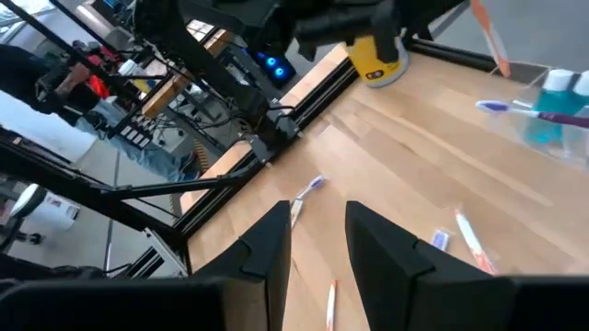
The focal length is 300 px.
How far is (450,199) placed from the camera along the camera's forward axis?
434mm

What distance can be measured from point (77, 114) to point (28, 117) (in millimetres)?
3921

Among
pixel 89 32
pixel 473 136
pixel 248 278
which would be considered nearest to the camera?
pixel 248 278

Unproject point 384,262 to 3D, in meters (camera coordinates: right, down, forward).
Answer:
(0.022, 0.024, 0.072)

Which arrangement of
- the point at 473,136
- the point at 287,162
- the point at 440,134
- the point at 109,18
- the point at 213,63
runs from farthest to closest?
the point at 109,18, the point at 287,162, the point at 213,63, the point at 440,134, the point at 473,136

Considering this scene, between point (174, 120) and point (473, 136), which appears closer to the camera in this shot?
point (473, 136)

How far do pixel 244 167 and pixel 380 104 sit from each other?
1.181 feet

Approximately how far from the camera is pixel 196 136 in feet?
6.497

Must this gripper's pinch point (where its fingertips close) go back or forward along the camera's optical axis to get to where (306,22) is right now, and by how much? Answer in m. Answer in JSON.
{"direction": "forward", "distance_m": 0.265}

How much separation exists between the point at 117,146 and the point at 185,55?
1723 mm

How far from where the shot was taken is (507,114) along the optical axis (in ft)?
1.491

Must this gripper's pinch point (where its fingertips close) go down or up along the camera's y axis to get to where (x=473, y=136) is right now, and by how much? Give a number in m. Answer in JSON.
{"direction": "up", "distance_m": 0.060}

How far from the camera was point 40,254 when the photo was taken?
3899mm

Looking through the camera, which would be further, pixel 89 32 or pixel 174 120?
pixel 89 32

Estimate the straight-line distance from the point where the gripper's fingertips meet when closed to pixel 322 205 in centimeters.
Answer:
46.7

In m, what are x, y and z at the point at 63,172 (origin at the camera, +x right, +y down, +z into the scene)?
(-0.452, 0.019, 0.583)

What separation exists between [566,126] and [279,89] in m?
2.378

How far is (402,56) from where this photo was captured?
2.050 feet

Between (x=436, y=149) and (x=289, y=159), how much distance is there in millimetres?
327

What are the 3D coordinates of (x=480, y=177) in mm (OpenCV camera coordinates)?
(270, 22, 425)

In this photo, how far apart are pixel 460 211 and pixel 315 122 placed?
0.394 metres

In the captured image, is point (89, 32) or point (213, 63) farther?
point (89, 32)

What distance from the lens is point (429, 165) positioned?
0.485 metres

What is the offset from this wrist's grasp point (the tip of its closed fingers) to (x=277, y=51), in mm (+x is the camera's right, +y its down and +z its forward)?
(-33, -182, 331)

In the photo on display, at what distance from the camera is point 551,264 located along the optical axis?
1.080 ft

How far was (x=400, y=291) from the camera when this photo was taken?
6.5 cm

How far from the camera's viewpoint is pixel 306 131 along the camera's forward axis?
729 millimetres
